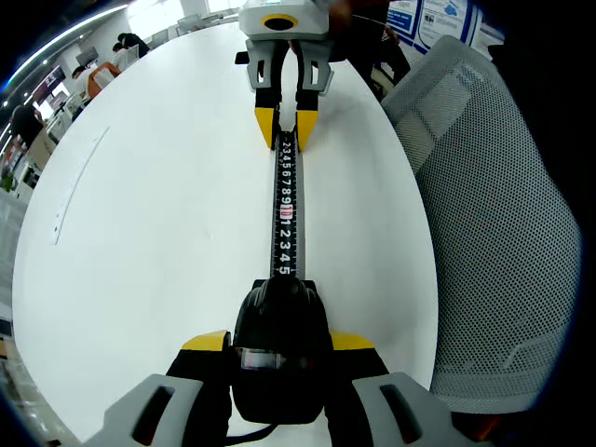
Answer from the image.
### Which of the two, the black tape measure case located at (x=278, y=376) or the surface at (x=358, y=152), is further from the camera?
The surface at (x=358, y=152)

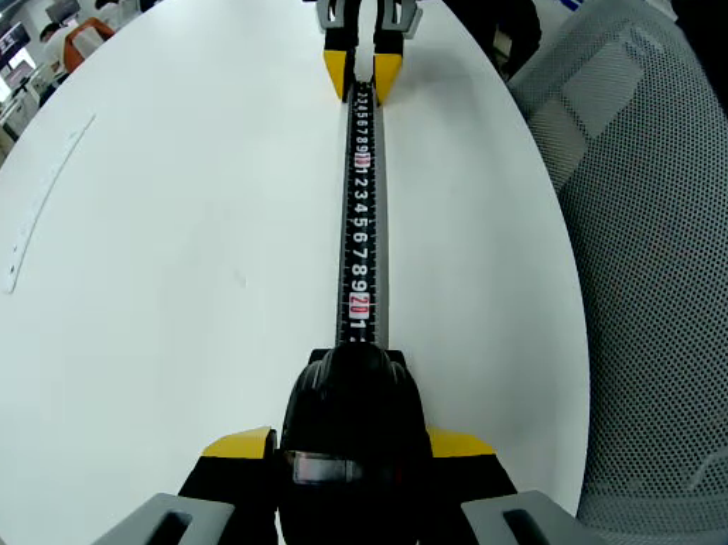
### Which of the two, the black tape measure case located at (x=348, y=452) or the surface at (x=263, y=79), is further from the camera?
The surface at (x=263, y=79)

